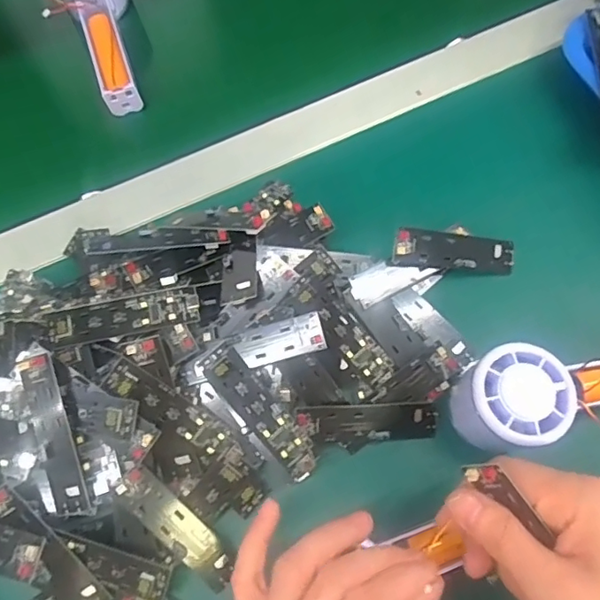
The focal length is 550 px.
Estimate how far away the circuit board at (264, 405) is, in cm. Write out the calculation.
Edge pixels: (207, 356), (311, 473)
Physical size ≈ 9.5 cm
Apparent size = √((311 - 207)² + (473 - 356)²) = 157 px
Depth = focal length · physical size / apparent size = 550 · 9.5 / 157 = 33.3 cm
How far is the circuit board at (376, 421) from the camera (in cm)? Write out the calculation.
Edge pixels: (297, 413), (435, 408)
Physical size ≈ 8.8 cm
Apparent size = √((435 - 297)² + (413 - 408)²) = 138 px
Depth = focal length · physical size / apparent size = 550 · 8.8 / 138 = 35.1 cm
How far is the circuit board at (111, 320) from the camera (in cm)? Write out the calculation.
Edge pixels: (46, 332), (199, 303)
Physical size ≈ 9.4 cm
Apparent size = √((199 - 46)² + (332 - 303)²) = 156 px
Depth = focal length · physical size / apparent size = 550 · 9.4 / 156 = 33.1 cm
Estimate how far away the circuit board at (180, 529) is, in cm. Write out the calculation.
Edge pixels: (123, 476), (229, 578)
Physical size ≈ 8.8 cm
Apparent size = √((229 - 123)² + (578 - 476)²) = 147 px
Depth = focal length · physical size / apparent size = 550 · 8.8 / 147 = 32.9 cm
